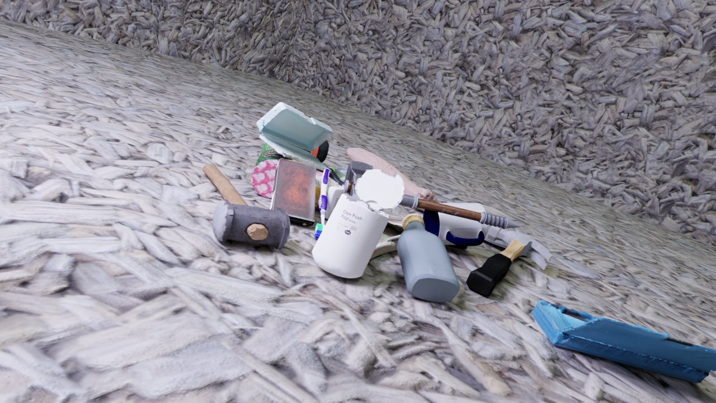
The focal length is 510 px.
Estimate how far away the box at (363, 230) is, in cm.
71.5
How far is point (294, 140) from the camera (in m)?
0.931
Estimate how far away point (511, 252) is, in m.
0.908
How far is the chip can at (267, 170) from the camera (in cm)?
101.3
